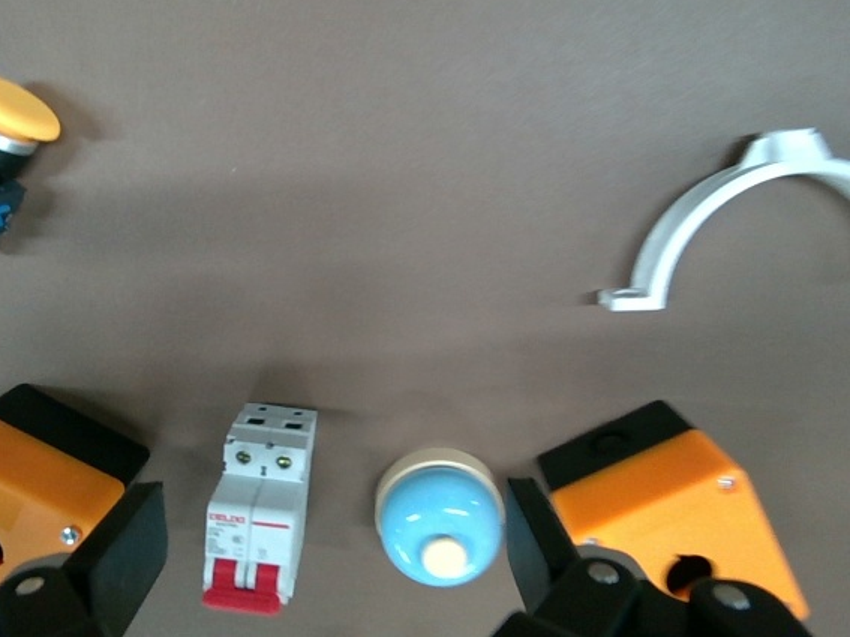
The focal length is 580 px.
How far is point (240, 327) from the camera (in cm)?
28.2
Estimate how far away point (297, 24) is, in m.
0.250
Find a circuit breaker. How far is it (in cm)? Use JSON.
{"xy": [258, 525], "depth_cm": 23.3}
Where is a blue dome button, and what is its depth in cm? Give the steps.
Location: (439, 514)
Edges: (439, 448), (439, 586)
Size in pixels = 586 - 448 = 138 px
True size ≈ 6.2 cm
Distance = focal length × true size / size in pixels = 580 × 6.2 / 138 = 26.1 cm
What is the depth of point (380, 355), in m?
0.283
